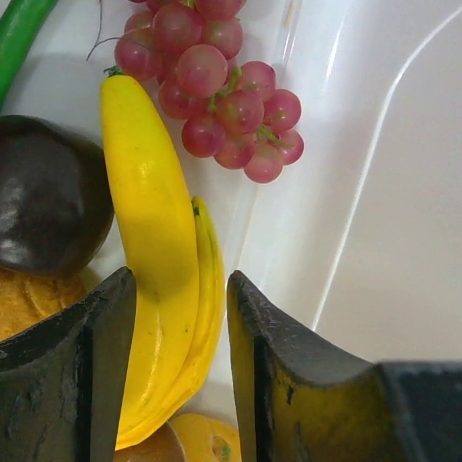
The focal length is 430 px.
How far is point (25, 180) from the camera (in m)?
0.15
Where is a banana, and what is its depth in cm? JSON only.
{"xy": [153, 209], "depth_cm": 14.7}
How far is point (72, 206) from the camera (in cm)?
15.4
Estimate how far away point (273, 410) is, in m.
0.06
